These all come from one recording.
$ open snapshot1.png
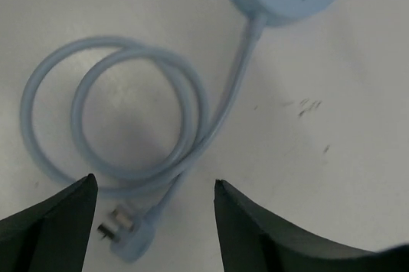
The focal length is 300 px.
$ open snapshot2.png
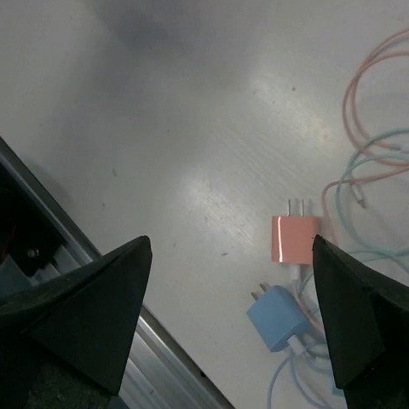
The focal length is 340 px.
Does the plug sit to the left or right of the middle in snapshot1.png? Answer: Left.
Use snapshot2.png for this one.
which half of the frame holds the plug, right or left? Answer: Right.
